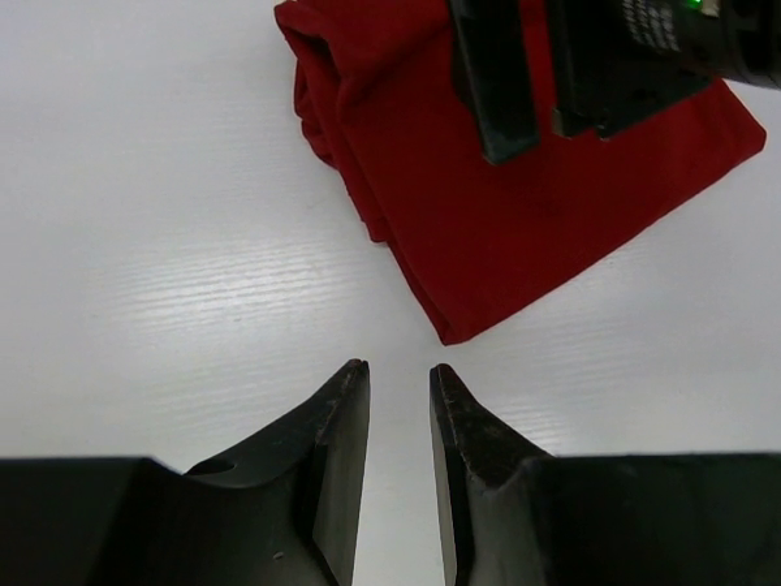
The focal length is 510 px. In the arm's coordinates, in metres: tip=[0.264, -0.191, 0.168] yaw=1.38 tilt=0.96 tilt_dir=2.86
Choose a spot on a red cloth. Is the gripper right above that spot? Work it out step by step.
Red cloth: at (484, 237)
Going straight down, the gripper lands at: (376, 361)
Error right in the image ~ 0.062 m
Error up in the image ~ 0.072 m
Image right, in the arm's axes = (cos(yaw), sin(yaw)) = (cos(1.38), sin(1.38)) = (0.190, 0.982)
Image up, in the arm's axes = (-sin(yaw), cos(yaw)) = (-0.982, 0.190)
Move = error right * image right + error up * image up = 0.062 * (0.190, 0.982) + 0.072 * (-0.982, 0.190) = (-0.059, 0.075) m
Target = tip + move = (0.264, -0.191) + (-0.059, 0.075) = (0.205, -0.116) m
Length of the move = sqrt((-0.059)**2 + 0.075**2) = 0.095 m
Lined up (within 0.02 m)? 0.095 >= 0.02, so no
